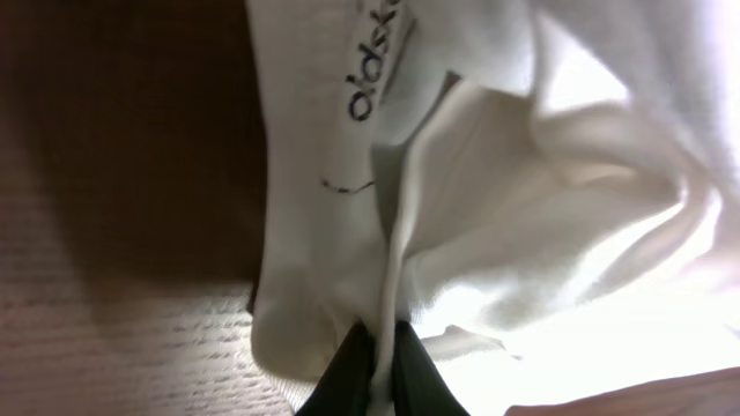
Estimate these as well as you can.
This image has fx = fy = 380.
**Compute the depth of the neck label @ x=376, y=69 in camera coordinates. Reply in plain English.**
The z-distance from the camera to the neck label @ x=376, y=69 is 3.2 in.

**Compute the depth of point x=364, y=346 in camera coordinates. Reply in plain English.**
The z-distance from the camera to point x=364, y=346 is 3.1 in.

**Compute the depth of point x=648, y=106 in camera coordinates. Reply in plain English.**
The z-distance from the camera to point x=648, y=106 is 4.2 in.

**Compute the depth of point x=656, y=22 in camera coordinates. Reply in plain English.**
The z-distance from the camera to point x=656, y=22 is 3.8 in.

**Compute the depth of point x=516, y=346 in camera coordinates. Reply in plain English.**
The z-distance from the camera to point x=516, y=346 is 5.1 in.

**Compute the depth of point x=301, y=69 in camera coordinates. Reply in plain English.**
The z-distance from the camera to point x=301, y=69 is 3.1 in.

